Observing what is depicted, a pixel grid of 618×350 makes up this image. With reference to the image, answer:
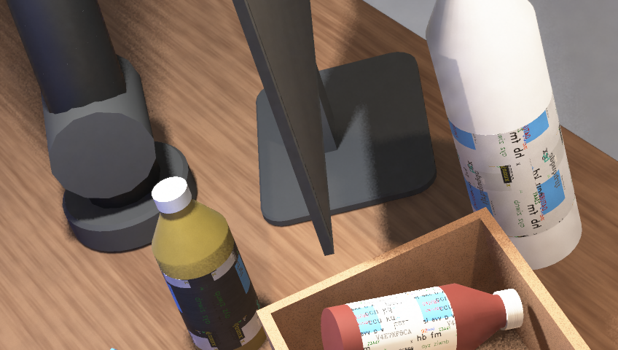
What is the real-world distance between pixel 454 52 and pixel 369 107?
358 millimetres

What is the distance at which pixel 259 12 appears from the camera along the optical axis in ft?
3.895

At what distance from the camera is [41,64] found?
145.7 centimetres

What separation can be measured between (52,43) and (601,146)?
163.7 centimetres

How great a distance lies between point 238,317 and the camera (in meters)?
1.384

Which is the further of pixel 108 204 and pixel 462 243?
pixel 108 204

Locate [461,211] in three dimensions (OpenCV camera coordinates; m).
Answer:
(0.138, 0.033, 1.477)

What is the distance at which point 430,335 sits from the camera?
3.922 ft

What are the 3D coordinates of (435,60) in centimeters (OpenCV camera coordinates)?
(10.0, -9.1, 128.4)

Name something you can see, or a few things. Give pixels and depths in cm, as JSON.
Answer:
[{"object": "bottle", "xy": [422, 320], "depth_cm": 119.5}]

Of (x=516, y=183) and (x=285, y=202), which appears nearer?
(x=516, y=183)

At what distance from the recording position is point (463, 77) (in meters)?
1.270

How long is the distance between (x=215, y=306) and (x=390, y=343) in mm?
227

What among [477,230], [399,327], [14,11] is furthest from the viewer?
[14,11]

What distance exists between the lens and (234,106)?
1692mm

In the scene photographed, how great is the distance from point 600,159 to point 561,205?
5.13 inches

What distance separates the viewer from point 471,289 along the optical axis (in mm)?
1226

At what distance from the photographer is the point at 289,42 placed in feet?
4.345
